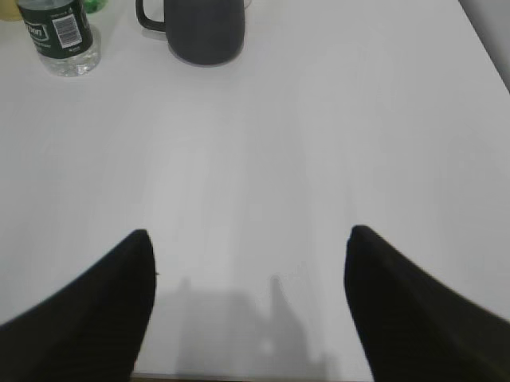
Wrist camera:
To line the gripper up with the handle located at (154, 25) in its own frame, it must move 4.5 cm up.
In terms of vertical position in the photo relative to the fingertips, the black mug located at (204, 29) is further up.
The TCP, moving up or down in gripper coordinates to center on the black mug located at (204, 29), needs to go 4.4 cm up.
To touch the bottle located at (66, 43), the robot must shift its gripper 17.2 cm to the left, 3.3 cm up and 30.1 cm forward.
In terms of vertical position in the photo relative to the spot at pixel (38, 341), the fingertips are further up.
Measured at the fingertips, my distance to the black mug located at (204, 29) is 32.8 cm.
